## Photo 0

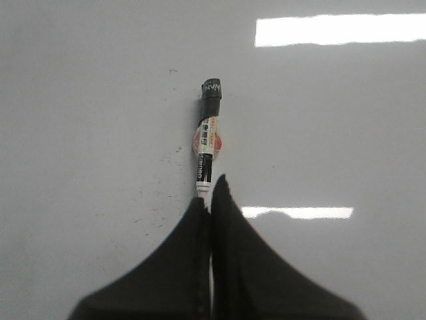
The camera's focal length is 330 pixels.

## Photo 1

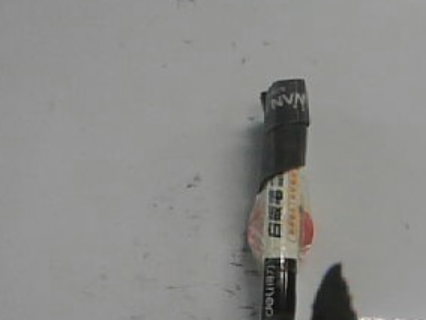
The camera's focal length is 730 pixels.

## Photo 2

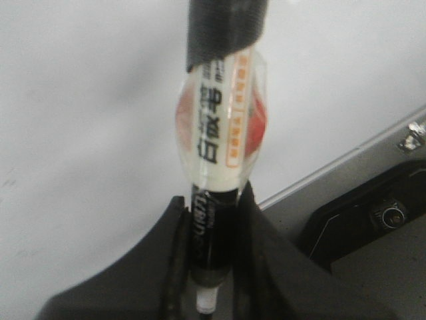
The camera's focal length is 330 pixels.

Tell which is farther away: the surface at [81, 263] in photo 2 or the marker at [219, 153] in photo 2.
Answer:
The surface at [81, 263] in photo 2.
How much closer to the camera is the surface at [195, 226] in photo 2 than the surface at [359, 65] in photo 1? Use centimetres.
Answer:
25 cm.
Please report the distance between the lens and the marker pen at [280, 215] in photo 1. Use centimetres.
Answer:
~30 cm.
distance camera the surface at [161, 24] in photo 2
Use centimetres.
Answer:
~18 cm.
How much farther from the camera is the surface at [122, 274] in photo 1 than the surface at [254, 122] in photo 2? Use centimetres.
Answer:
24 cm.
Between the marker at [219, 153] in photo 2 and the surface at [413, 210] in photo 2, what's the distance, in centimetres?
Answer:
~90 cm.
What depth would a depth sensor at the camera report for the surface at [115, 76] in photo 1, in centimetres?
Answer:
~37 cm.
